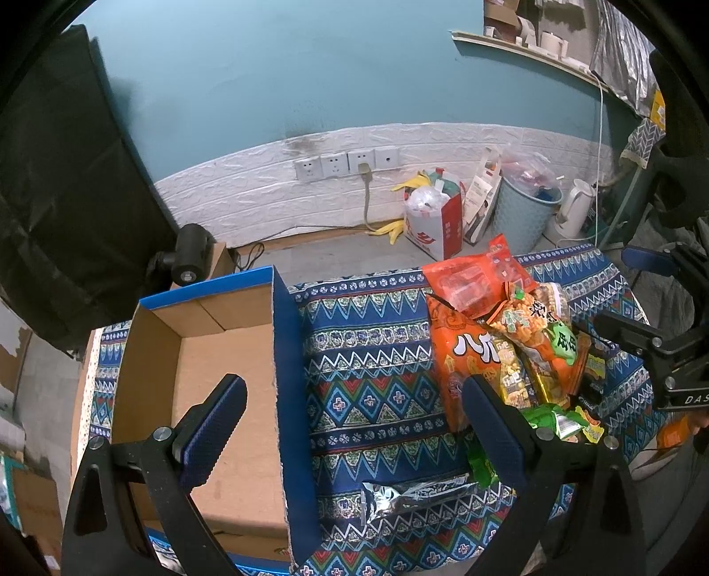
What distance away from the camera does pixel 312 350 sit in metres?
0.34

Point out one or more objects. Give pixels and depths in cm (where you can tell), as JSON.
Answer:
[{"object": "open cardboard box", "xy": [213, 368], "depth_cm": 34.9}, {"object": "cable", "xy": [367, 193]}, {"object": "patterned cloth", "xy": [368, 355], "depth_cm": 33.5}, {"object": "silver packet", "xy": [412, 492], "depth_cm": 21.3}]

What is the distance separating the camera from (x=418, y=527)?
0.669ft

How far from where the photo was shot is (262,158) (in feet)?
2.38

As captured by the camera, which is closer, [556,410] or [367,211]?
[556,410]

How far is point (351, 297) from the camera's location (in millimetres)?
379

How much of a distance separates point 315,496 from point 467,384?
232mm

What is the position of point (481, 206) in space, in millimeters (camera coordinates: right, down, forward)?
(435, -312, 811)

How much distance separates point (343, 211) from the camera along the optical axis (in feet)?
3.06

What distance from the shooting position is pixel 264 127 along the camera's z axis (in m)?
0.65

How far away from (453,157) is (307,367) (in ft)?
2.70

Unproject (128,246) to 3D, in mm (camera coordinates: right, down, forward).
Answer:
(-658, -153, 587)

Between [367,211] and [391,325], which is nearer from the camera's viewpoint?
[391,325]

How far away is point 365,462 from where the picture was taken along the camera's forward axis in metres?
0.26

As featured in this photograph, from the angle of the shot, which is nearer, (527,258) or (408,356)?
(408,356)

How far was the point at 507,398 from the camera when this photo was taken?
0.27 m

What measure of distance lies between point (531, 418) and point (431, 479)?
0.12 meters

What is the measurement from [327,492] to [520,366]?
0.27m
